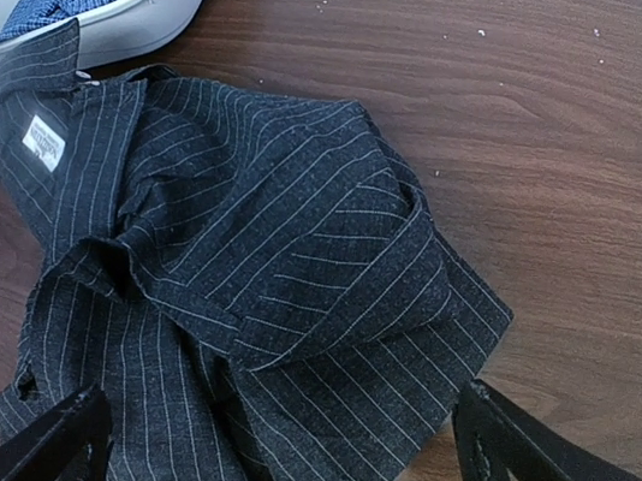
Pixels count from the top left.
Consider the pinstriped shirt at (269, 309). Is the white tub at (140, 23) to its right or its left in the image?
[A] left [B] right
[A] left
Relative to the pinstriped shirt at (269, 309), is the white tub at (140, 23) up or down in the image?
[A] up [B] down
[A] up
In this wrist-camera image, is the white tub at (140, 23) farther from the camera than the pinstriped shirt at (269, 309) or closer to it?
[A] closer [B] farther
[B] farther
